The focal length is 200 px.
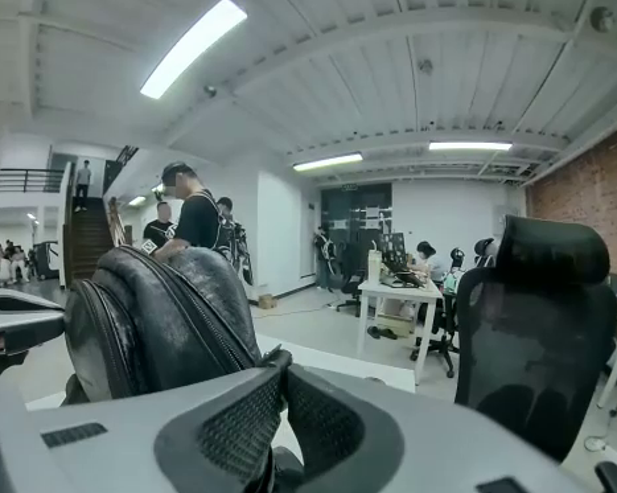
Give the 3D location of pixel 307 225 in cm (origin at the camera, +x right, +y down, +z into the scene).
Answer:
(-2.8, -50.2, 473.8)

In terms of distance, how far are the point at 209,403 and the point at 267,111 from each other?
10.123 feet

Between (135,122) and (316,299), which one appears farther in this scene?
(316,299)

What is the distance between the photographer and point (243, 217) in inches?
130.89

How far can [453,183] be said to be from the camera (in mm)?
3612

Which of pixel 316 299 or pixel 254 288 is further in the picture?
pixel 316 299

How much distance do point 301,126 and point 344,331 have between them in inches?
117.98

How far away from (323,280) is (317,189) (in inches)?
92.60

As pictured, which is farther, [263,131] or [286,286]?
[286,286]

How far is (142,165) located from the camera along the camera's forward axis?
3.09m

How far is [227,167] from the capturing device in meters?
3.53

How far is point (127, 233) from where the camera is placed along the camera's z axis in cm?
340.8

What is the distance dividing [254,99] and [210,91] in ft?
2.61

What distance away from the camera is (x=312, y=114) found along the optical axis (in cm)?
255.3

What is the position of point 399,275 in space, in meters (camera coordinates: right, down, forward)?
(0.699, 0.210, 1.462)

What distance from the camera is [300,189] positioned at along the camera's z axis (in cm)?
442.4

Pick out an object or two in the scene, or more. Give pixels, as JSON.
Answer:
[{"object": "zipper", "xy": [212, 311]}]

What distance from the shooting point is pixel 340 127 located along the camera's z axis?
2.88 metres
